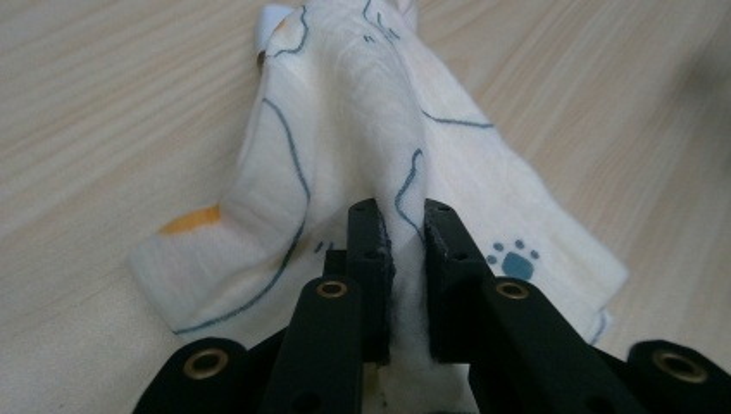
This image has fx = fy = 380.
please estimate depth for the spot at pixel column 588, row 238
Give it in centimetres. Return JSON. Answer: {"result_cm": 13.1}
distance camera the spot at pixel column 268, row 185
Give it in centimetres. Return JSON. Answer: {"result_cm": 9.7}
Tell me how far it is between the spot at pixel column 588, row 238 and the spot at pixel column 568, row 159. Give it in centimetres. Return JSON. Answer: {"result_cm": 4.4}
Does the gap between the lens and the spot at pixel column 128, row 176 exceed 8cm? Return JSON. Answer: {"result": true}
